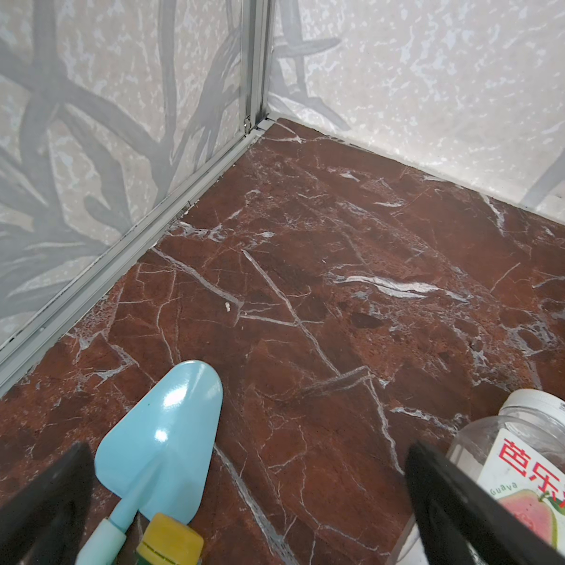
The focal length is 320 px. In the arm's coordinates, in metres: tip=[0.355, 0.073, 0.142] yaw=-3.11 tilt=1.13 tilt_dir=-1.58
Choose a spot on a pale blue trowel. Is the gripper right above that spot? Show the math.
Pale blue trowel: at (153, 457)
Where the gripper would land: (232, 507)
Error right in the picture ≈ -0.051 m
Error up in the picture ≈ 0.025 m
Picture right, in the arm's axes = (cos(yaw), sin(yaw)) = (cos(-3.11), sin(-3.11)) = (-1.000, -0.032)
Picture up, in the arm's axes = (-sin(yaw), cos(yaw)) = (0.032, -1.000)
Move = error right × picture right + error up × picture up = -0.051 × (-1.000, -0.032) + 0.025 × (0.032, -1.000) = (0.052, -0.023) m
New position = tip + move = (0.355, 0.073) + (0.052, -0.023) = (0.407, 0.050) m
Distance to move = √(0.052² + (-0.023)²) = 0.057 m
Lined up (within 0.02 m)? 0.057 ≥ 0.02, so no
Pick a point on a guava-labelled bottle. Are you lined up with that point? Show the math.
Guava-labelled bottle: at (513, 450)
Where the gripper would land: (232, 507)
Error right in the picture ≈ 0.161 m
Error up in the picture ≈ 0.021 m
Picture right, in the arm's axes = (cos(yaw), sin(yaw)) = (cos(-3.11), sin(-3.11)) = (-1.000, -0.032)
Picture up, in the arm's axes = (-sin(yaw), cos(yaw)) = (0.032, -1.000)
Move = error right × picture right + error up × picture up = 0.161 × (-1.000, -0.032) + 0.021 × (0.032, -1.000) = (-0.160, -0.026) m
New position = tip + move = (0.355, 0.073) + (-0.160, -0.026) = (0.195, 0.047) m
Distance to move = √((-0.160)² + (-0.026)²) = 0.162 m
Lined up (within 0.02 m)? 0.162 ≥ 0.02, so no
